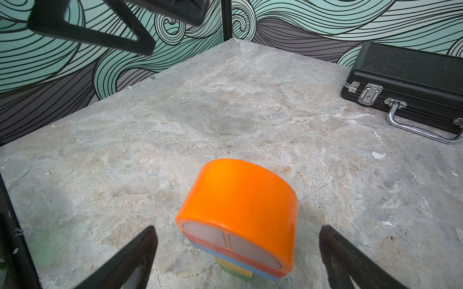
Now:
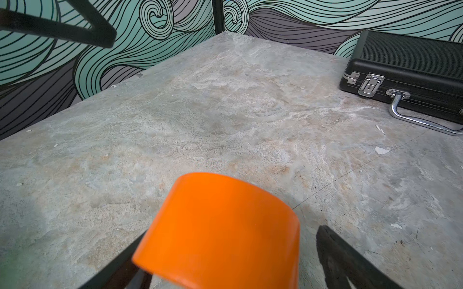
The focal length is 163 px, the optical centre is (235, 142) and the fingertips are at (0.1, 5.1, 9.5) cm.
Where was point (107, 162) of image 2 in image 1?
[124, 157]
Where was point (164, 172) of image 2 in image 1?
[176, 167]
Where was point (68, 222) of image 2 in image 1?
[91, 208]
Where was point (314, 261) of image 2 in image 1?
[311, 251]
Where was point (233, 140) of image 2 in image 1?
[239, 141]
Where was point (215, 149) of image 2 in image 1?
[223, 148]
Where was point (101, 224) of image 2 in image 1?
[121, 211]
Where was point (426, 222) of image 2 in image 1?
[416, 221]
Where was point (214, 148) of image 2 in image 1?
[222, 147]
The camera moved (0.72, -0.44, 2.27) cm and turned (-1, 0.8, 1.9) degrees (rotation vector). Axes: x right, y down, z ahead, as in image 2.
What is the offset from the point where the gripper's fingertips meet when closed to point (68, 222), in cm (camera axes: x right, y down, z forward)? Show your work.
Match in image 1: (91, 208)
Lens distortion: small
Corrected for the turn = (91, 208) rotated by (1, -0.8, -1.9) degrees = (90, 210)
Parallax in x = 90 - 68 = 22 px
Pixels from centre = 90 - 235 = -145 px
Depth = (focal length · move right - pixels from centre · move ahead) / parallax = (163 · 0.72 - (-145) · 2.27) / 22 = (117.36 - (-329.15)) / 22 = 446.51 / 22 = 20.3 cm
Right of the camera ≈ -20.9 cm
Down from the camera ≈ 9.3 cm
From the fingertips = (right, down, depth) - fingertips = (-20.9, 9.3, 20.3) - (0.1, 5.1, 9.5) = (-21.0, 4.2, 10.8) cm
If I closed now, would that point be between the fingertips? no
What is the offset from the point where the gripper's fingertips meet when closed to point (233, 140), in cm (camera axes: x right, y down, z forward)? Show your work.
Match in image 1: (239, 141)
Lens distortion: small
Corrected for the turn = (239, 141) rotated by (1, -0.8, -1.9) degrees = (237, 138)
Parallax in x = 237 - 233 = 4 px, too small to triangulate
Depth ≈ 27.8 cm
Right of the camera = (x - centre x) · depth / focal length = (233 - 235) · 27.8 / 163 = -0.3 cm
Down from the camera = (y - centre y) · depth / focal length = (140 - 142) · 27.8 / 163 = -0.3 cm
From the fingertips = (right, down, depth) - fingertips = (-0.3, -0.3, 27.8) - (0.1, 5.1, 9.5) = (-0.4, -5.4, 18.3) cm
If I closed now, would that point be between the fingertips? no
